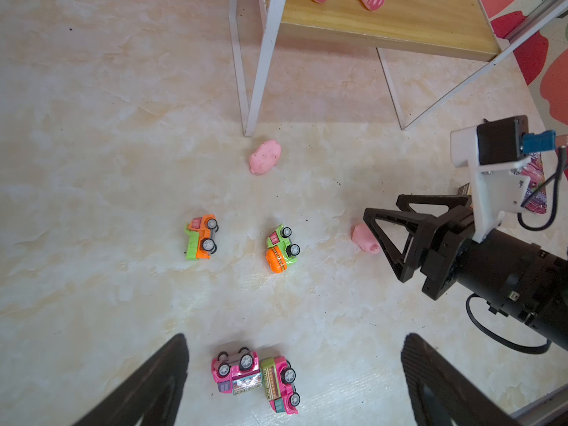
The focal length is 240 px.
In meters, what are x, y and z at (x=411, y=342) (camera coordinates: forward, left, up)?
(0.088, -0.048, -0.045)

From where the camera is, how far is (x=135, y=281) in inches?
10.55

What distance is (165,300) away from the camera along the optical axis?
27.0 centimetres

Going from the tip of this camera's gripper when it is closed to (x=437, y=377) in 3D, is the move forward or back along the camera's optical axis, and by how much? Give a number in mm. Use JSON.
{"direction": "back", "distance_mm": 24}

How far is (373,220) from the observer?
0.866ft

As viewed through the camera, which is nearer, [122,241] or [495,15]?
[122,241]

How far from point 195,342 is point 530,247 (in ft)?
1.065

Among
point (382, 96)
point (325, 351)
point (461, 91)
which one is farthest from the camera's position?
point (461, 91)

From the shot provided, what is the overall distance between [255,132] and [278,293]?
211 mm

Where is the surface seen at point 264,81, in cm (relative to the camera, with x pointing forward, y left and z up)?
(24.8, 1.9, 12.9)

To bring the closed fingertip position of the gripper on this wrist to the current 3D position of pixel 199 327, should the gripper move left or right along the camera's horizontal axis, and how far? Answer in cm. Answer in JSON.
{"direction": "left", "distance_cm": 9.6}

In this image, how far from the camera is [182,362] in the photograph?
0.094 meters

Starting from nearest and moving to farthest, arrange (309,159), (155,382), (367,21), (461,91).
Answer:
(155,382)
(367,21)
(309,159)
(461,91)

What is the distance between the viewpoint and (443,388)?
0.068m

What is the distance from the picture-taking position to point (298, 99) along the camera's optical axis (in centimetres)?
38.1

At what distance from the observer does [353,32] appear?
0.215 meters

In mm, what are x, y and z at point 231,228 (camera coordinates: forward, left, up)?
(306, 64, -17)

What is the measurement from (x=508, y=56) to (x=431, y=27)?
22.18 inches

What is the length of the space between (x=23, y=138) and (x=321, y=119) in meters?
0.367

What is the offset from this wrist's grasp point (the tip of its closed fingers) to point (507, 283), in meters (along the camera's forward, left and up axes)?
(0.083, -0.172, -0.002)

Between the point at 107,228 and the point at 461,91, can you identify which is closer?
the point at 107,228

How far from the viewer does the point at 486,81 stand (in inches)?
20.65

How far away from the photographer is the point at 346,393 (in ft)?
0.950

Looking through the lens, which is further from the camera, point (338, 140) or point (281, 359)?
point (338, 140)

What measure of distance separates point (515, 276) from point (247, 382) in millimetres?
254

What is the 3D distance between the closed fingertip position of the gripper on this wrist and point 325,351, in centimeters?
23.4

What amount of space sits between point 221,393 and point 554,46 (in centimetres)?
98.1
